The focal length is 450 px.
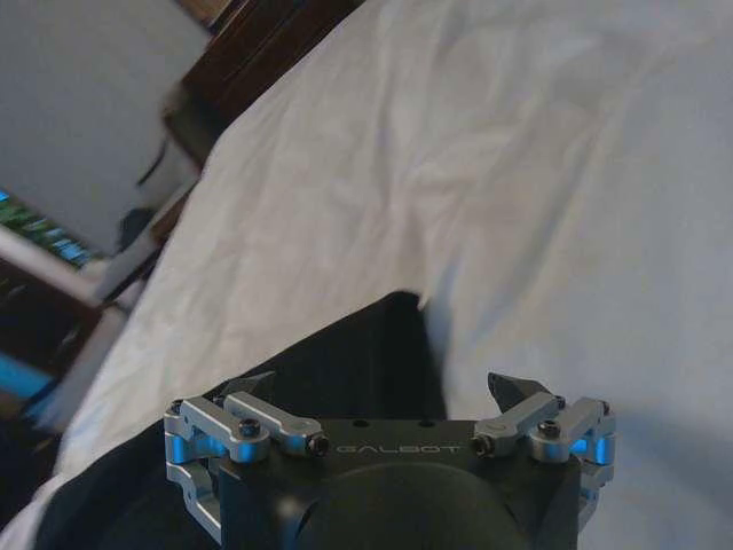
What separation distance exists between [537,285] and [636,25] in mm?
244

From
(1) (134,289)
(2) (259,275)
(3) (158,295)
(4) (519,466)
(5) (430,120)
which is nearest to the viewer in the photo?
(4) (519,466)

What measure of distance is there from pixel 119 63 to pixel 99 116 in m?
0.479

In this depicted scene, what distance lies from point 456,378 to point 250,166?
31.11 inches

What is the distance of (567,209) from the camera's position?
27.5 cm

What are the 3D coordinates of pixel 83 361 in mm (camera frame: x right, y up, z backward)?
(-2644, -787, -4226)

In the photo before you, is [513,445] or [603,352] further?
[603,352]

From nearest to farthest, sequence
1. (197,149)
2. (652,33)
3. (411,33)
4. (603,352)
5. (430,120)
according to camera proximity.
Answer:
1. (603,352)
2. (652,33)
3. (430,120)
4. (411,33)
5. (197,149)

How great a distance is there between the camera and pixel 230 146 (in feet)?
4.342

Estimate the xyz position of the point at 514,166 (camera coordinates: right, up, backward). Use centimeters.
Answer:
(11.6, 8.5, -33.8)

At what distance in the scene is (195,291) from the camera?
2.231 feet

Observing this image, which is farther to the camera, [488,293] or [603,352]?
[488,293]

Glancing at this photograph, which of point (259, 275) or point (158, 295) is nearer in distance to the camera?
point (259, 275)

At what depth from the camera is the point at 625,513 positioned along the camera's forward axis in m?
0.175

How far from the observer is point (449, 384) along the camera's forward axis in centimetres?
26.8

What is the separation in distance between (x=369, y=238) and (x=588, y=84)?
0.233m

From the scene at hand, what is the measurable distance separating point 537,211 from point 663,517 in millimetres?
183

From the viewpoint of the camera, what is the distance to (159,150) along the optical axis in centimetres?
365.5

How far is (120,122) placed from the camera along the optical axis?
350.7 cm

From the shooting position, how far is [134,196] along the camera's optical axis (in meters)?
3.918

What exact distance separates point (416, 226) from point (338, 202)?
16.0 cm

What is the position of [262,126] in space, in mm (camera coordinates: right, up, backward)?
(-248, 383, -1126)

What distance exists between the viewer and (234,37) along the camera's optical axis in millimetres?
2706
